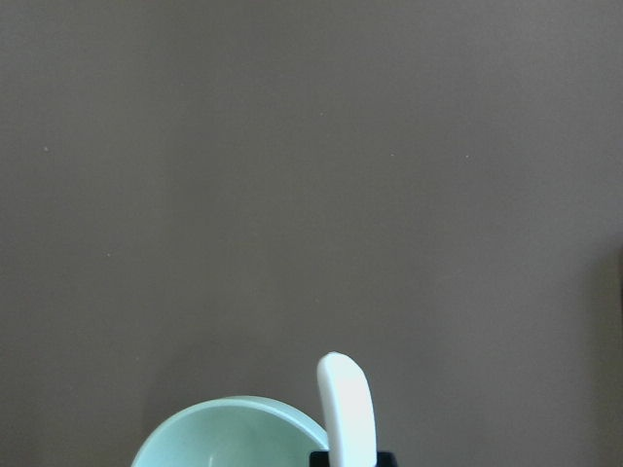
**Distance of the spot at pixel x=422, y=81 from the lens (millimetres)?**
274

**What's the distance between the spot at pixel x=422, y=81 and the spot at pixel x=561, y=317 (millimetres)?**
159

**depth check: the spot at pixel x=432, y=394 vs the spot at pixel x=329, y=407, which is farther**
spot at pixel x=432, y=394

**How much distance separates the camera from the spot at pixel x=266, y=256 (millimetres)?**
291

